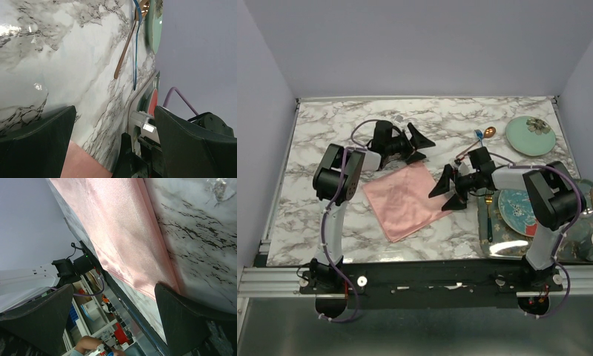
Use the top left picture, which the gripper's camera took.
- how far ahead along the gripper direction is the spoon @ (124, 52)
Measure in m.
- about 0.154 m
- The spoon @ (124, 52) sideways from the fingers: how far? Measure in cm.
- right by 1.6 cm
